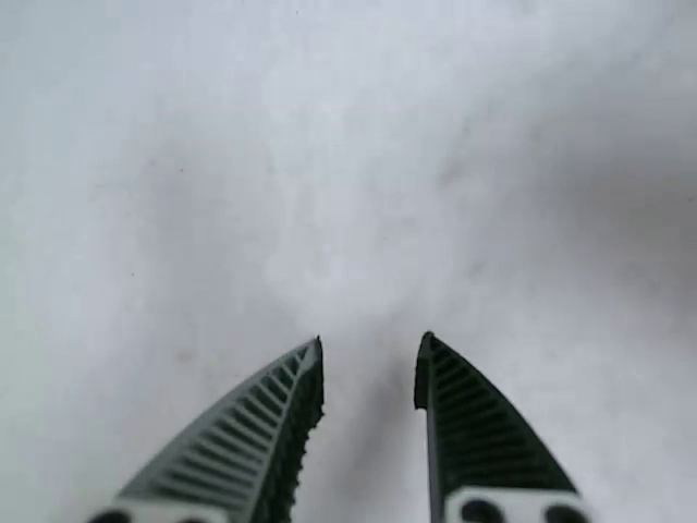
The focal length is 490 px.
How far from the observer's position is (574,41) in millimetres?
146

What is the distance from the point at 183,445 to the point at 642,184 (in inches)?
5.06

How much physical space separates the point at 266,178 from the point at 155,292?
2.17 inches

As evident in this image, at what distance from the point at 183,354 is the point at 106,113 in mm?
102

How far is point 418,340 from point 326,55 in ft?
0.337

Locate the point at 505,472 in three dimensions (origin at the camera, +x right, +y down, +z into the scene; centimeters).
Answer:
(2.7, 3.5, 8.3)

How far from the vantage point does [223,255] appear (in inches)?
6.53

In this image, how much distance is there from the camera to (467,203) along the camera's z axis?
14.6 cm

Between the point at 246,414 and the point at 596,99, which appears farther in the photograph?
the point at 596,99

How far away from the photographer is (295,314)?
0.154m

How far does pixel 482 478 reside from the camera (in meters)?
0.082

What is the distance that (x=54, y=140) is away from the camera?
198mm

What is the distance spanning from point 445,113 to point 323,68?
0.154ft

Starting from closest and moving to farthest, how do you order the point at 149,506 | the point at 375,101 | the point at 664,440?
1. the point at 149,506
2. the point at 664,440
3. the point at 375,101

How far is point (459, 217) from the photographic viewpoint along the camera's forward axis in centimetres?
14.5

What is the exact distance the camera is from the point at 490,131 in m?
0.148

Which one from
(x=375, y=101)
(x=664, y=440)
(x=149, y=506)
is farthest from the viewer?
(x=375, y=101)

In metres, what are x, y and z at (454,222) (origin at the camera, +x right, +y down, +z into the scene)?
(0.032, -0.012, 0.145)

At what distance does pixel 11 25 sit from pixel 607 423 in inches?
11.02

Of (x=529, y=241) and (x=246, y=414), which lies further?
(x=529, y=241)

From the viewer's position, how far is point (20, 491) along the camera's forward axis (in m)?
0.168

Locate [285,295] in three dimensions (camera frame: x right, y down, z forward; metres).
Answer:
(-0.019, 0.011, 0.156)
